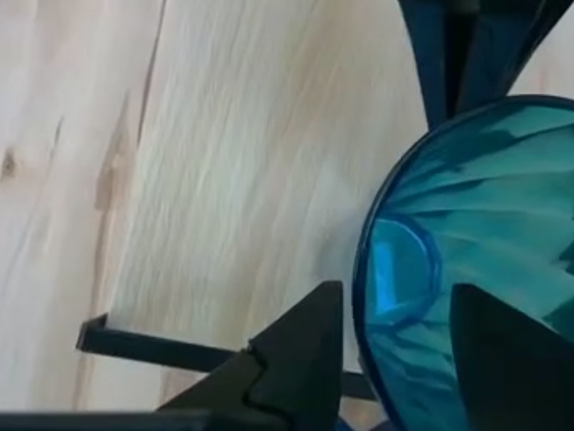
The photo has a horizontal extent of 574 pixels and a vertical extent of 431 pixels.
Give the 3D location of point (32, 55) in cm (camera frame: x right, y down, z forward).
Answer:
(-18.3, -11.6, 40.8)

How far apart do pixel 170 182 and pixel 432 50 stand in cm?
14.6

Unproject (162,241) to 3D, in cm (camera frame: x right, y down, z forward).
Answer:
(-5.8, 1.3, 26.3)

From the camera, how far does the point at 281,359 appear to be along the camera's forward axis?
72 millimetres

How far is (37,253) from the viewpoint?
400mm

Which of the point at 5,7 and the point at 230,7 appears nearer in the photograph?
the point at 230,7

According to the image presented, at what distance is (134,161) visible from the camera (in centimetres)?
41.0

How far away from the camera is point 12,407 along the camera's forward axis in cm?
39.3

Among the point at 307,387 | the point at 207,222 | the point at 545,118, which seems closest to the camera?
the point at 307,387

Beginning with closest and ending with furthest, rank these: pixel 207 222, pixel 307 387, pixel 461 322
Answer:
pixel 307 387 → pixel 461 322 → pixel 207 222

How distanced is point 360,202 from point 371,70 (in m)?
0.070

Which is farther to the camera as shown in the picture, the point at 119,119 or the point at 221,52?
the point at 119,119

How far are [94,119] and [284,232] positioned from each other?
0.697ft

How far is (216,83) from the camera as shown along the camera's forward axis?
27.0 centimetres

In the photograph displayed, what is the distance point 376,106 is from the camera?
10.86 inches

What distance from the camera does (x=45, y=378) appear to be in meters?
0.396

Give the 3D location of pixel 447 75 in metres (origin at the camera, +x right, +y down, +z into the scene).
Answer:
(0.052, -0.046, 0.169)

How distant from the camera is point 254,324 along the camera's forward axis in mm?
263

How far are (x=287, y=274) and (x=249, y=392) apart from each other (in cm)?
20.4

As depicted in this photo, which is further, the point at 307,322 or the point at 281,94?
the point at 281,94

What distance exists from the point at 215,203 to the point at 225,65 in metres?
0.069

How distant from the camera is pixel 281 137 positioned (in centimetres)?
27.1

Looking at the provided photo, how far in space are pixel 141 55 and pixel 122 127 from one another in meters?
0.057
